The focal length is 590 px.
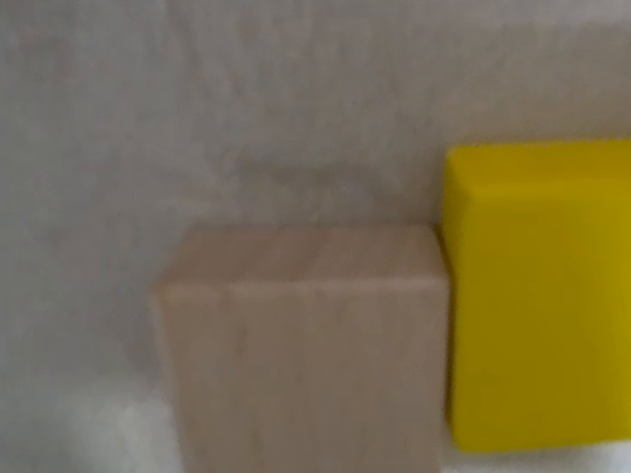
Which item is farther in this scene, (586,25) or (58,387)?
(58,387)

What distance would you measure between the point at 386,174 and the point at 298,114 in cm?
1.1

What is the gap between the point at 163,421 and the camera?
3.08 inches

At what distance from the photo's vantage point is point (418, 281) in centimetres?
5.5

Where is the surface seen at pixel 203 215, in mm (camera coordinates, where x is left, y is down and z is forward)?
(11, -2, 66)

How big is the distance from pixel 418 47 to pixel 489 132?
1.1 cm

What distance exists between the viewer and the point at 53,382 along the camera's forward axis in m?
0.077

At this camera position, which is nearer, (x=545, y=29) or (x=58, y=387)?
(x=545, y=29)

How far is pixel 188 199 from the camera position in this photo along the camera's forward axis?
66 millimetres

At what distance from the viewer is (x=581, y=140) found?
60mm

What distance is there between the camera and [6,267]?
0.071 m

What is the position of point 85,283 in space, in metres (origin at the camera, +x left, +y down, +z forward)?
(0.025, 0.005, 0.071)

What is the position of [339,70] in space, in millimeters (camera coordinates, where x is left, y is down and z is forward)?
(-3, -15, 60)

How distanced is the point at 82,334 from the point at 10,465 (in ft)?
0.077

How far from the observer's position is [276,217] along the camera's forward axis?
0.066 meters

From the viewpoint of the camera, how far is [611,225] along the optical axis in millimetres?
51

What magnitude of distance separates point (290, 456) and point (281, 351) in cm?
1.2

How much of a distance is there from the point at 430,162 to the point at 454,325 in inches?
0.66

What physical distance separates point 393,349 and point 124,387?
37 millimetres

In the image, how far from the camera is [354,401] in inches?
2.33

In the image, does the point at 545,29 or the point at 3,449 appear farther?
the point at 3,449
